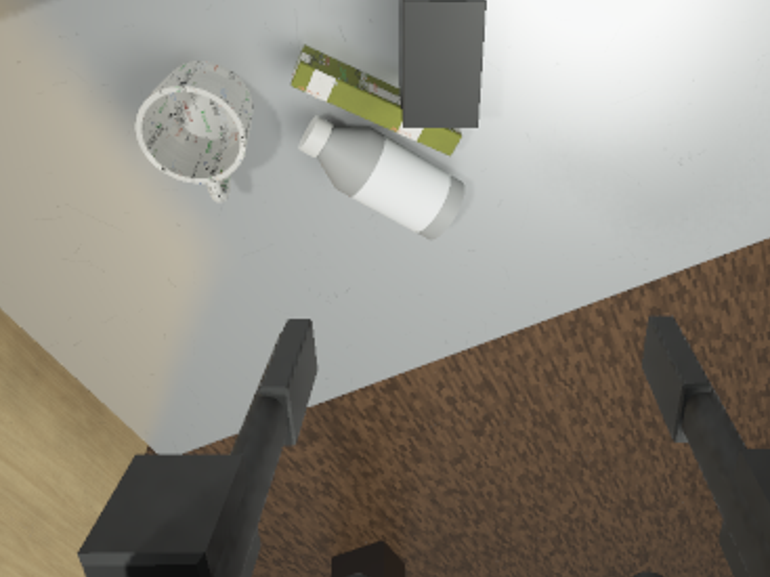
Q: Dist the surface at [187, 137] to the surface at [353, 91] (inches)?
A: 6 inches.
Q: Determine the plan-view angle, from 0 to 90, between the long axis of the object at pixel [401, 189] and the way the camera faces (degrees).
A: 56°.
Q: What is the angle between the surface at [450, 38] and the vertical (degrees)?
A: 90°.
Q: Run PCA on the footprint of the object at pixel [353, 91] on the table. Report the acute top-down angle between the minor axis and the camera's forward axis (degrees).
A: 25°.
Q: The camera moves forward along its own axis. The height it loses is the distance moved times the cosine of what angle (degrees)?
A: 38°.
